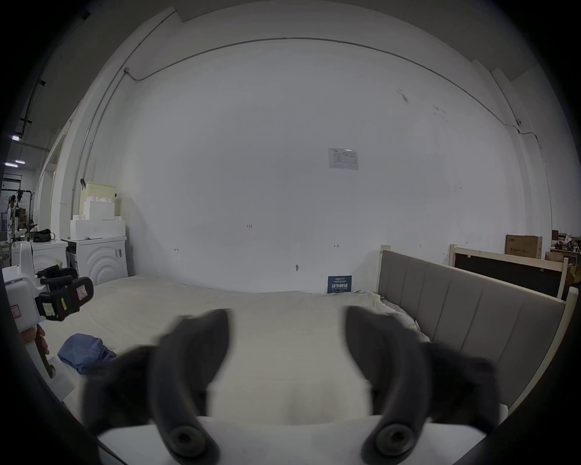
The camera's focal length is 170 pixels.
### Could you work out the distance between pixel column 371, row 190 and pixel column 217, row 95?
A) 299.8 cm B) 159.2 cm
B)

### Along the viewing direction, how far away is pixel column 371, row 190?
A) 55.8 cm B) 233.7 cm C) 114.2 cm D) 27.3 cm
C)

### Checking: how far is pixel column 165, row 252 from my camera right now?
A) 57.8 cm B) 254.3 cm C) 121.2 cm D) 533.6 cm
C)

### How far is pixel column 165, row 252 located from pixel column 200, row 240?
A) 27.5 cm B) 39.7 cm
B)

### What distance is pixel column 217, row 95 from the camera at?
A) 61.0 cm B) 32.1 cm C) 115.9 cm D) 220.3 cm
C)

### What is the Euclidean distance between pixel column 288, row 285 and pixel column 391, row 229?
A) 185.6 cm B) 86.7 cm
B)

